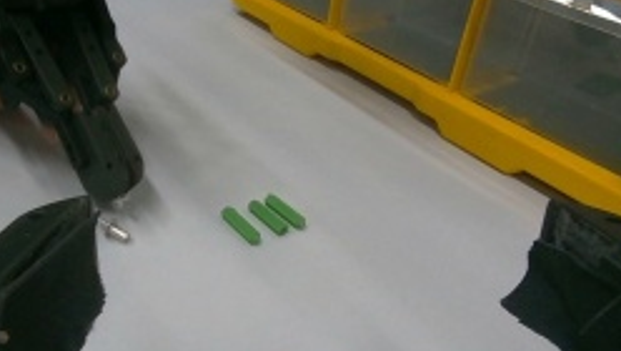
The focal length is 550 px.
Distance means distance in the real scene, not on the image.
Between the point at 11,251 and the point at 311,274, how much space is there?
0.174m

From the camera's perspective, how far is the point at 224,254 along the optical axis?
243 millimetres

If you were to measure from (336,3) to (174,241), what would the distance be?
24.8cm

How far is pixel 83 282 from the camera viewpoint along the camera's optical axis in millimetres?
86

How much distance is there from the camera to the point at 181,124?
1.101 ft

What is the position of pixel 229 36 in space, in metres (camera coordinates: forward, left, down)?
(0.463, 0.070, -0.118)

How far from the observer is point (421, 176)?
0.316 metres

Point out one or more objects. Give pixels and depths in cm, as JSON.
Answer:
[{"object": "tiny screw", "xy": [116, 231], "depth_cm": 24.0}]

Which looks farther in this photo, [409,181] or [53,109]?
[409,181]

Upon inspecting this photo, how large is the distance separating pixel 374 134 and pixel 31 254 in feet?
0.953

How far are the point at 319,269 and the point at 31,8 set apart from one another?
175mm

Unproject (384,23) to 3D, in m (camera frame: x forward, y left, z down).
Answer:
(0.390, -0.050, -0.105)

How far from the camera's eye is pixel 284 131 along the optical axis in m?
0.342

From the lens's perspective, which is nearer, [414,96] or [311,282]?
[311,282]

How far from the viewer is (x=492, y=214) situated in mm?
293

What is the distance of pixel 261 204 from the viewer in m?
0.272

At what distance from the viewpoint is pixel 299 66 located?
16.82 inches

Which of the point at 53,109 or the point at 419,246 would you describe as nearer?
the point at 53,109
